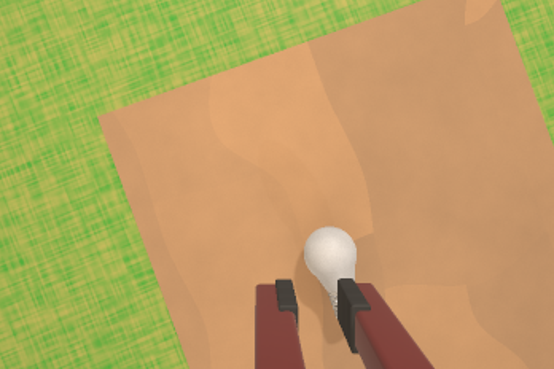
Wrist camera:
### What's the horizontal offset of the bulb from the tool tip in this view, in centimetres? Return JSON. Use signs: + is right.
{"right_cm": 2.0}

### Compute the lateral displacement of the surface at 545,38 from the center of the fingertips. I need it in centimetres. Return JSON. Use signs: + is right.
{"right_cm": 16.0}

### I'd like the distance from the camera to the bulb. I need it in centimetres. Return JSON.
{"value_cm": 24.5}

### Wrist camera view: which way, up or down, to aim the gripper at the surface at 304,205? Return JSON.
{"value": "up"}

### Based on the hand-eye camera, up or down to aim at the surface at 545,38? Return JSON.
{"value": "up"}

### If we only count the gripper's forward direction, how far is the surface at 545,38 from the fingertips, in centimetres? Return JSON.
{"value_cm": 12.3}

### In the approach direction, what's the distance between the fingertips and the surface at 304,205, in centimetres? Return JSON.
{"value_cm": 11.8}

